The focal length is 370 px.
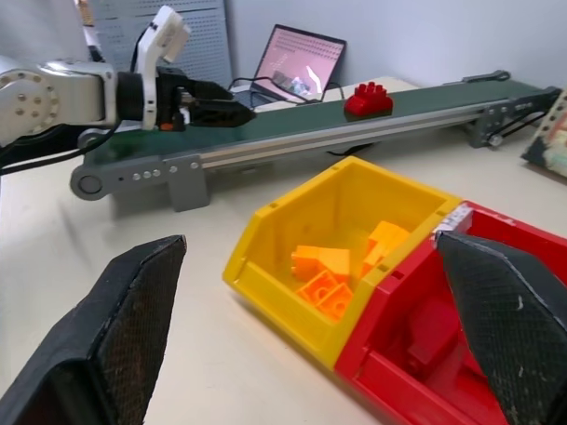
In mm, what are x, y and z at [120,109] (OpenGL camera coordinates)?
(-174, 110, -383)

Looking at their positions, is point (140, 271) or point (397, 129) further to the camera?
point (397, 129)

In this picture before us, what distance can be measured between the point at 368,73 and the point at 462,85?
0.377 m

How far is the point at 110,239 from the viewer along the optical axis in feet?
1.322

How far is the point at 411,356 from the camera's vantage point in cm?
24.7

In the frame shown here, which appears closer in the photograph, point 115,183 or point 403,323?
point 403,323

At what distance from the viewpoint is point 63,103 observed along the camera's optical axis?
349 mm

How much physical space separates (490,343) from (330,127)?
0.414 metres

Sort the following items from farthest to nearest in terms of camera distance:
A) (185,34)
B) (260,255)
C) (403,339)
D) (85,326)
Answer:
(185,34) > (260,255) > (403,339) > (85,326)

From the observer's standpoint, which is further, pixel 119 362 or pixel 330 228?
pixel 330 228

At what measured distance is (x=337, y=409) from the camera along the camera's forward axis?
0.823 feet

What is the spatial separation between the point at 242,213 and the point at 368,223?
147 mm

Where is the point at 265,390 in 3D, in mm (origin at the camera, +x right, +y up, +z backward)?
(-13, -129, -264)

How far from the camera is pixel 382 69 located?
90.6 centimetres

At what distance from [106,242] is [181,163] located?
0.120 m

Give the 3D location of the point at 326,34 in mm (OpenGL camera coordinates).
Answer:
(123, 512, -1047)

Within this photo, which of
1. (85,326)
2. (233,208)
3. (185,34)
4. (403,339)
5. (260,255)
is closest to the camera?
(85,326)

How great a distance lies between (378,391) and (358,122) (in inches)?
13.61

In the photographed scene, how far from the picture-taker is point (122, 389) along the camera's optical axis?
0.206 ft

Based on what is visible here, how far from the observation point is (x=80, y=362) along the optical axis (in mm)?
55

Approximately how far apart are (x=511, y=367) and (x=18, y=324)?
377 mm

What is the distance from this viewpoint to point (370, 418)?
0.803 feet

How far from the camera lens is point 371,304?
0.780 ft
